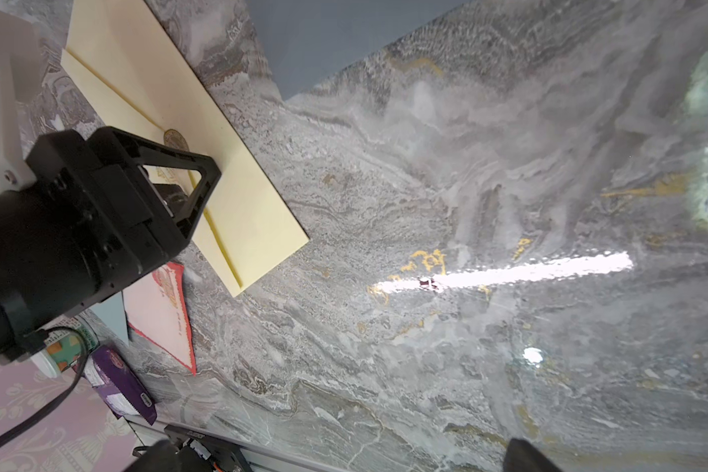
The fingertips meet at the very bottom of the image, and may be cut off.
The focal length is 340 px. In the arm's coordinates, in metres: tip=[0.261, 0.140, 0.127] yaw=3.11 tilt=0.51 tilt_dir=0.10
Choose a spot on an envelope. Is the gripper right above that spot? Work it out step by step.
Envelope: pixel (123, 62)
Spot straight below the gripper: (447, 263)
Gap right in the image ≈ -0.242 m
Gap up in the image ≈ 0.087 m
Image right, in the arm's axes = (cos(yaw), sin(yaw)) = (cos(3.11), sin(3.11)) = (-1.000, 0.032)
Image up, in the arm's axes = (-sin(yaw), cos(yaw)) = (-0.032, -1.000)
Move = gap right × image right + gap up × image up = -0.242 × (-1.000, 0.032) + 0.087 × (-0.032, -1.000) = (0.239, -0.095) m
Target = tip + move = (0.261, 0.140) + (0.239, -0.095) = (0.500, 0.045) m
Length of the move = √(0.239² + (-0.095)²) = 0.257 m
Lined up (within 0.02 m)? 0.257 ≥ 0.02, so no
